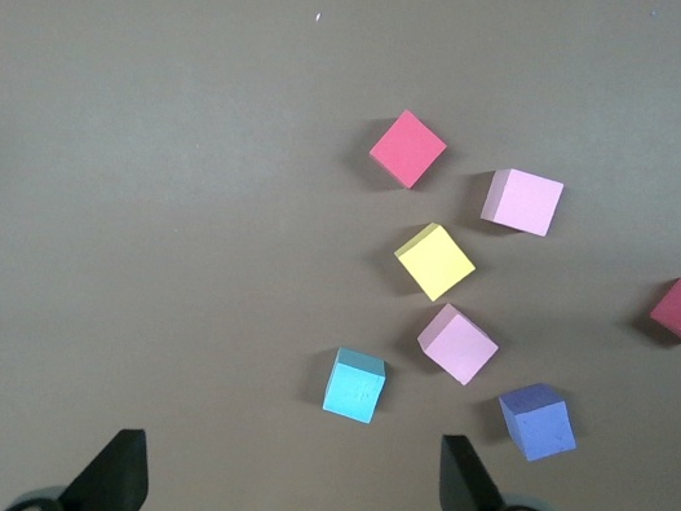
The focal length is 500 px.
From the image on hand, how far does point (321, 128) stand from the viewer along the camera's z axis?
606 millimetres

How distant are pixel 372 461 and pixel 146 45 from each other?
595 mm

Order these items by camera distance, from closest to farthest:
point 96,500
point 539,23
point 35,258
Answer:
point 96,500 → point 539,23 → point 35,258

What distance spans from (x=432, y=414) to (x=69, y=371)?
48.4 centimetres

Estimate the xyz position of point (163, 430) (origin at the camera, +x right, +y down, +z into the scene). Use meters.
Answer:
(-0.238, 0.235, 0.658)

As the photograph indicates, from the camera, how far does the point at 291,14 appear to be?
1.936 feet

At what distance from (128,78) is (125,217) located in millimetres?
169

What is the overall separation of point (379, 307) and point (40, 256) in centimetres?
44.0

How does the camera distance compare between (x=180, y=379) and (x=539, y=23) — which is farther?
(x=180, y=379)

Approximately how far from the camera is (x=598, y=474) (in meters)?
0.652

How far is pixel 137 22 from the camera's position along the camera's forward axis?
59.4 centimetres

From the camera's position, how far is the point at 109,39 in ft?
1.958

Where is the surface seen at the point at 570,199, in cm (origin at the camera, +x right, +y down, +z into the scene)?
(27.6, -6.6, 61.0)

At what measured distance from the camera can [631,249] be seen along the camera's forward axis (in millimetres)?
616

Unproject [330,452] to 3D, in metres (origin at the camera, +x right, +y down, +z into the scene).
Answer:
(-0.014, 0.261, 0.657)

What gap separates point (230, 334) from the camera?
640 millimetres

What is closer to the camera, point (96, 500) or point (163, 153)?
point (96, 500)

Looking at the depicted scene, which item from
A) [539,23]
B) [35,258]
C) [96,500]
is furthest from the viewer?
[35,258]

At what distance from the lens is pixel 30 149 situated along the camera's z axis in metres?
0.614

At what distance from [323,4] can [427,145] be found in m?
0.210

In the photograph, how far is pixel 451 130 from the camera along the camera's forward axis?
60.3 cm

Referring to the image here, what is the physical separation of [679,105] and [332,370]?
0.508 meters

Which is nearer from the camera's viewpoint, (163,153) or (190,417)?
(163,153)
